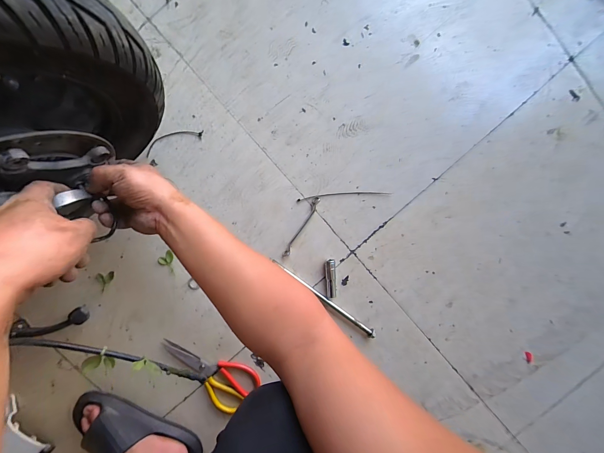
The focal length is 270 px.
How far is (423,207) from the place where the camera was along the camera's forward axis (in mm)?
557

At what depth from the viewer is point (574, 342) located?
2.060ft

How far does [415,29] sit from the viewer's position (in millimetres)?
522

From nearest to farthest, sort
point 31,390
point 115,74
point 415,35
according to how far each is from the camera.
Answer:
point 115,74
point 415,35
point 31,390

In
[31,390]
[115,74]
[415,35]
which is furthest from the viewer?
[31,390]

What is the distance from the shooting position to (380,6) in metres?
0.517

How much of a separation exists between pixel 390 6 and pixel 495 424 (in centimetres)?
93.8

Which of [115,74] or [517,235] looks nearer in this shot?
[115,74]

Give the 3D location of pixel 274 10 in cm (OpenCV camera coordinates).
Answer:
(-5.3, -40.7, 50.6)

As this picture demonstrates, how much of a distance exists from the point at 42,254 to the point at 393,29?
636mm

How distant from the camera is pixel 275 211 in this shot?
55.3 cm

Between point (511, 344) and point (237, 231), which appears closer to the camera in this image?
point (237, 231)

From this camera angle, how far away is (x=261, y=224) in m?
0.554

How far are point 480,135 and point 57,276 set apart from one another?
698 mm

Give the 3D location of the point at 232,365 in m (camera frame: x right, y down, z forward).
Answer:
(-0.148, 0.295, 0.571)

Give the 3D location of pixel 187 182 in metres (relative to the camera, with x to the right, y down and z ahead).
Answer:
(-0.229, -0.088, 0.536)

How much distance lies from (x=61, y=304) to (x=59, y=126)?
1.352 ft

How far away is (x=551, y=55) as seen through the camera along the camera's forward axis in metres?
0.528

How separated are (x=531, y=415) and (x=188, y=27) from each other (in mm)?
1125

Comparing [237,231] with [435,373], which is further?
[435,373]

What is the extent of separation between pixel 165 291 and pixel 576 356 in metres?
0.968

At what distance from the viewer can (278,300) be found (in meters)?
0.309

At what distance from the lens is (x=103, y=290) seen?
1.785 ft
